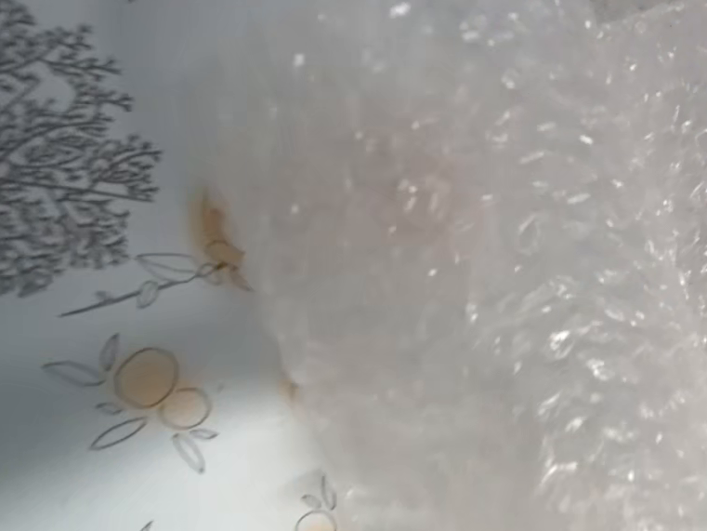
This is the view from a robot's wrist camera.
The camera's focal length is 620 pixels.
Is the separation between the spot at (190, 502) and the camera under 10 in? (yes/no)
yes
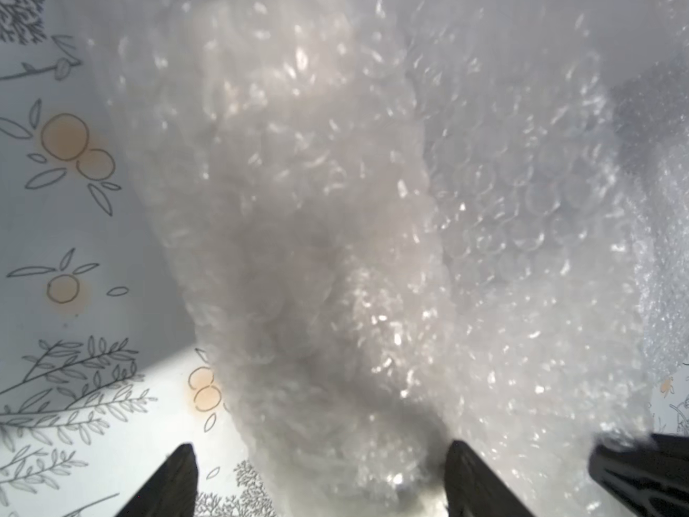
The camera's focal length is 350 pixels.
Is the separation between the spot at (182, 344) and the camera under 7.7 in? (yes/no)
yes
